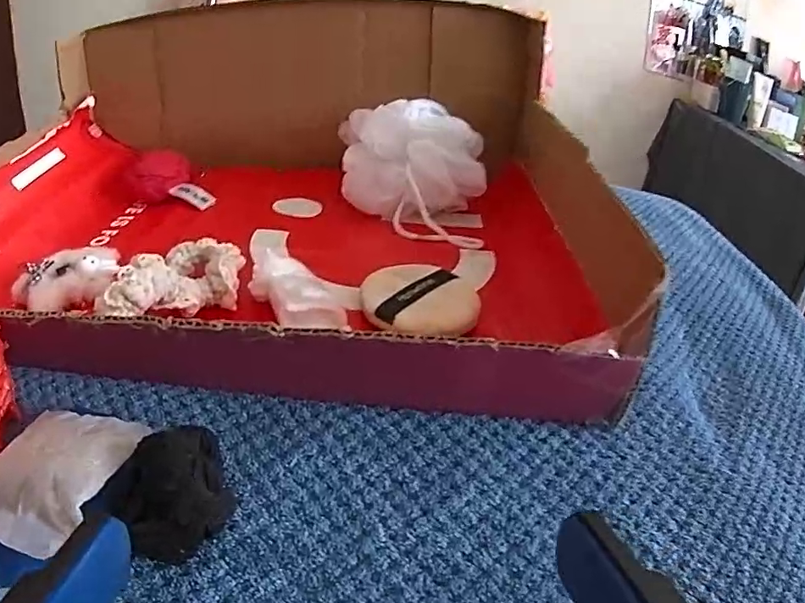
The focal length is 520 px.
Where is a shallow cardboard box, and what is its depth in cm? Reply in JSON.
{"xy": [247, 83], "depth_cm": 34.2}
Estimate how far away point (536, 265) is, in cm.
25.0
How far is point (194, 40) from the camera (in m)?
0.323
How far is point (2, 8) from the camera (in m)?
0.978
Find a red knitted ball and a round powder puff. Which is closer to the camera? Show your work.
Red knitted ball: pixel (153, 171), depth: about 32.5 cm
Round powder puff: pixel (426, 301), depth: about 21.8 cm
Comparison: 21.8 < 32.5
Answer: round powder puff
